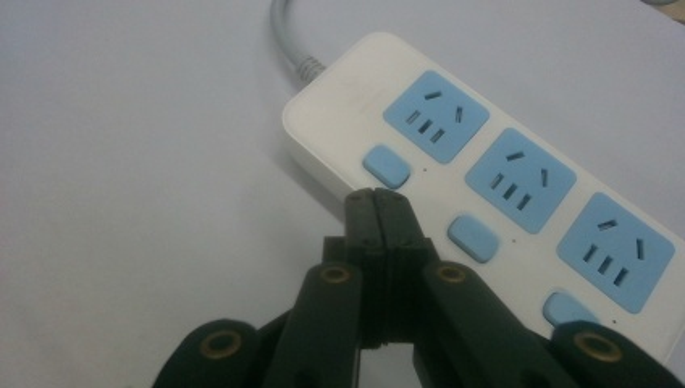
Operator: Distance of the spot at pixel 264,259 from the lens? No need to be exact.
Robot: About 0.15m
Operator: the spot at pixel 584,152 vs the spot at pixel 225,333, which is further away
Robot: The spot at pixel 584,152
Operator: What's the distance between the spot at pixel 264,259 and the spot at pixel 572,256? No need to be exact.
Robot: About 0.12m
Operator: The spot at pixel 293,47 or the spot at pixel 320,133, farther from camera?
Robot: The spot at pixel 293,47
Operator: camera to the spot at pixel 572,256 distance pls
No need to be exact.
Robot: About 0.13m
